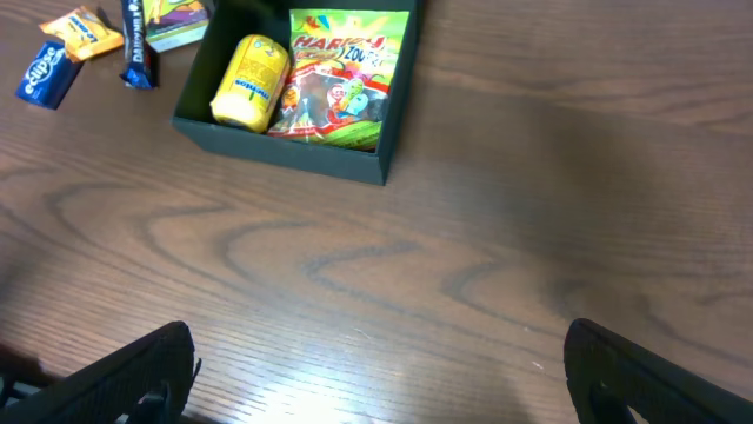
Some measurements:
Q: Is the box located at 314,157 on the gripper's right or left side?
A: Left.
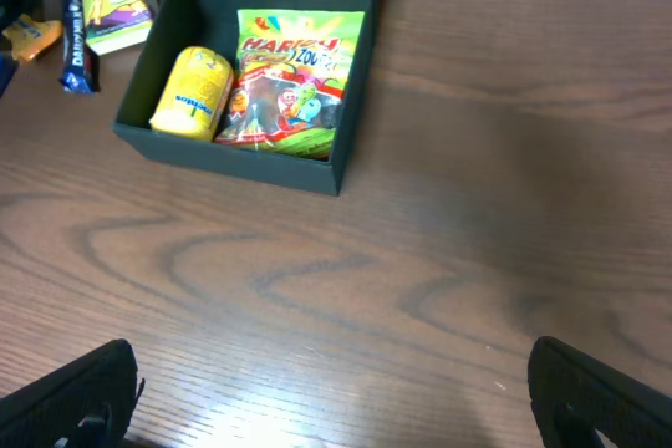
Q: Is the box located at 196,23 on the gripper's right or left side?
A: Left.
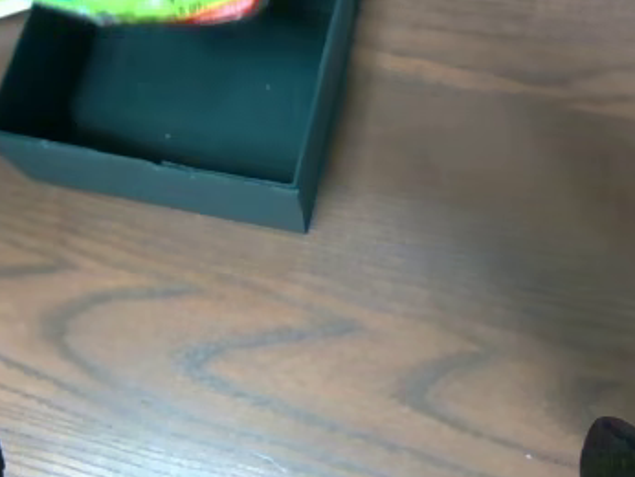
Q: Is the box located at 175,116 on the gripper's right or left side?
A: Left.
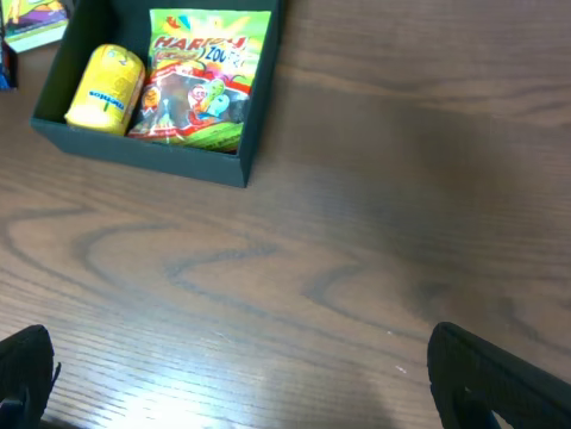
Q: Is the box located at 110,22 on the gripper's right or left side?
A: Left.
